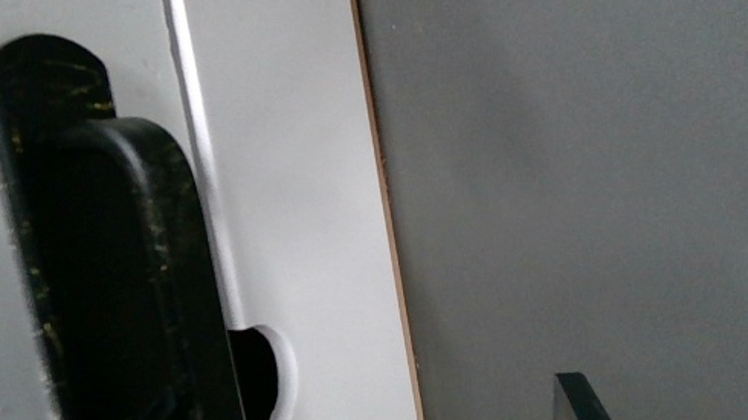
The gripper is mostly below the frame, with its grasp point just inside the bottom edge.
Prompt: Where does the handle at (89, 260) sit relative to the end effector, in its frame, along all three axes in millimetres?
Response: 65 mm to the left, then 49 mm up, then 27 mm back.

